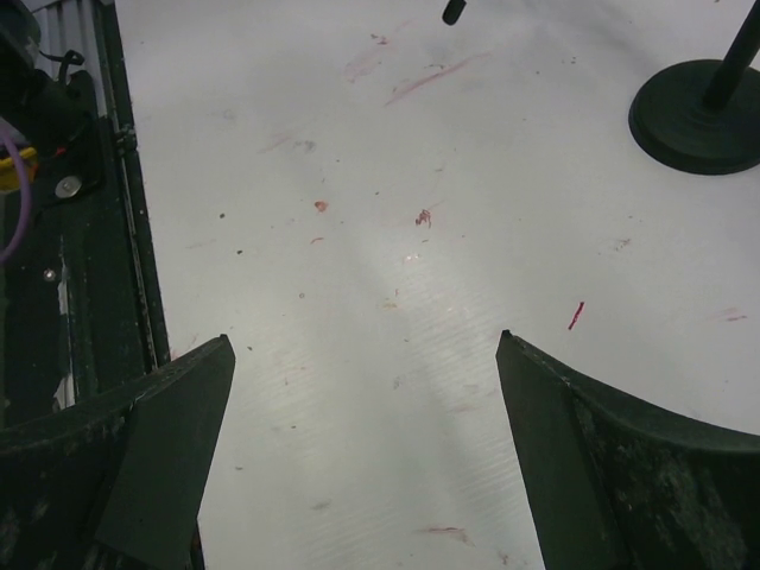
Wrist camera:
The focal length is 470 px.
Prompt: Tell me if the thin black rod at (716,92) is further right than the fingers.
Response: yes

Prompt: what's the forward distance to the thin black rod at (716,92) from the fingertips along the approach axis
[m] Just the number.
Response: 0.254

